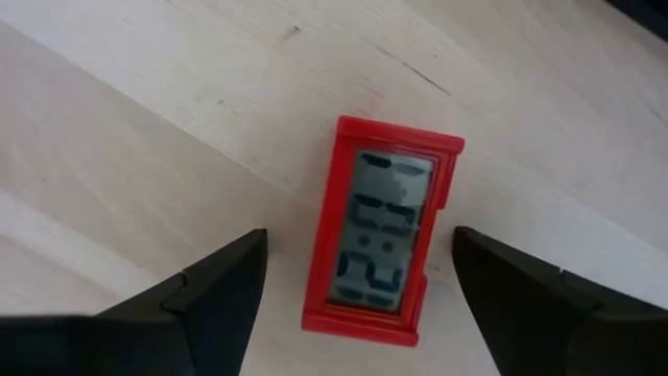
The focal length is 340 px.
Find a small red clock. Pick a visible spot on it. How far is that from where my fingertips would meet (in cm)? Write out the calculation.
Where the fingertips would meet: pixel (365, 244), depth ≈ 10.9 cm
Small red clock: pixel (392, 160), depth ≈ 8.7 cm
Ahead = object depth - fingertip depth = 8.7 - 10.9 = -2.2 cm
Right of the fingertips ≈ 0.5 cm
Down from the fingertips ≈ -2.5 cm
Straight-line distance = sqrt(ahead^2 + right^2 + down^2) = sqrt((-2.2)^2 + 0.5^2 + (-2.5)^2) = 3.4 cm
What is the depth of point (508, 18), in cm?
8.9
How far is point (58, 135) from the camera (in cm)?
9.4
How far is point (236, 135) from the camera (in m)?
0.095
